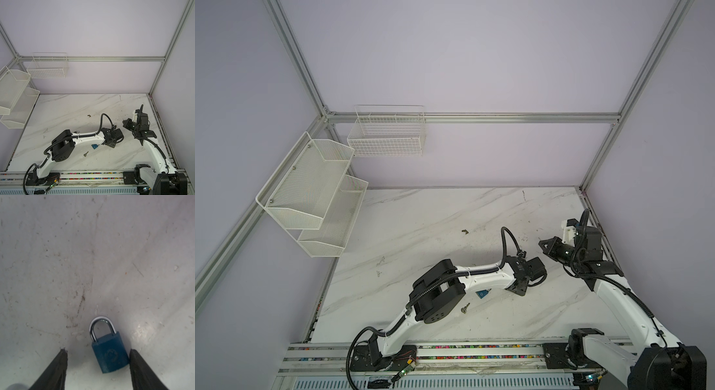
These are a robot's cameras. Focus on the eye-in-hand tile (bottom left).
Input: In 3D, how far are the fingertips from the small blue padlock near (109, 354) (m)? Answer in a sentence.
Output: The distance from the fingertips to the small blue padlock near (109, 354) is 0.01 meters.
